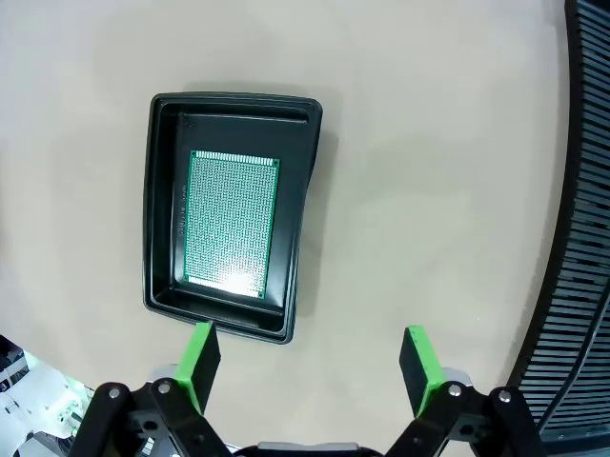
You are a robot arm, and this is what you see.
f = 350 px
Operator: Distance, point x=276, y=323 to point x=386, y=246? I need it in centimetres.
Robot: As the crow flies, point x=276, y=323 to point x=386, y=246 is 11.0 centimetres.
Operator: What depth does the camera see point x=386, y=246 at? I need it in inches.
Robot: From the lens, point x=386, y=246 is about 10.4 inches away.
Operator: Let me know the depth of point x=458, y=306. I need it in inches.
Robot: The estimated depth of point x=458, y=306 from the camera is 10.4 inches.
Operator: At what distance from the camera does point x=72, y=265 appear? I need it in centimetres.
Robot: The range from the camera to point x=72, y=265 is 33.8 centimetres.
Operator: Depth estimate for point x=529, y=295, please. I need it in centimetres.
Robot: From where the picture was taken, point x=529, y=295 is about 24.8 centimetres away.
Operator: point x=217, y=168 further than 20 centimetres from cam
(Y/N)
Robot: Y
